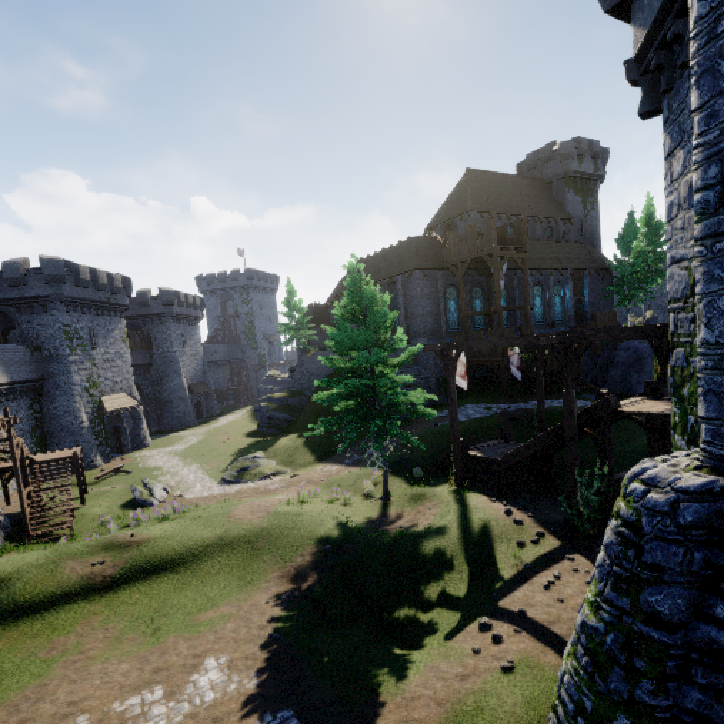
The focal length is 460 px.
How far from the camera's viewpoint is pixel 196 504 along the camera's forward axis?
2485cm

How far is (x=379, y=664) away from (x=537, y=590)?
478cm

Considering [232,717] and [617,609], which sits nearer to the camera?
[617,609]

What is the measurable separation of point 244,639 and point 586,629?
991cm

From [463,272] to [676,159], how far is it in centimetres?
2570

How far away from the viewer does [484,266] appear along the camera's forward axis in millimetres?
37466

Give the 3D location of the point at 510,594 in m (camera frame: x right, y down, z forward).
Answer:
(4.14, 6.48, 12.11)

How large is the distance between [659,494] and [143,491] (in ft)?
92.0

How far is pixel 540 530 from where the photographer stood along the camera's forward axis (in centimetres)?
1508

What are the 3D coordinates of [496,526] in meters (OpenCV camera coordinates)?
(4.82, 5.90, 15.77)

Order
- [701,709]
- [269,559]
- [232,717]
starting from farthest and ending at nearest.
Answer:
[269,559] → [232,717] → [701,709]

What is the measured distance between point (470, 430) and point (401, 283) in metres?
16.5

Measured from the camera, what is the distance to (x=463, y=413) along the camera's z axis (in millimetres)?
30566

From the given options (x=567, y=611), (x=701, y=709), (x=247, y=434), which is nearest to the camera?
(x=701, y=709)

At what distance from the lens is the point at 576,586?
1193cm

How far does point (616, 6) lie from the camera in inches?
452

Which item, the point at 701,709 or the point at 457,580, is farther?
the point at 457,580

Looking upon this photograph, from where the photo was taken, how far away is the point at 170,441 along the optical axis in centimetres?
4847

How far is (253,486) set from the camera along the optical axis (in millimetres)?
28444

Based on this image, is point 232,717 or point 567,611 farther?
point 567,611

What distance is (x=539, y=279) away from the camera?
4518 centimetres

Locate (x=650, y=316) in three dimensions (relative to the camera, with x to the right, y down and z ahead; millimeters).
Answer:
(32278, -4977, 50025)

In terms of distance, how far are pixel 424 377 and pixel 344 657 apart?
87.3 feet
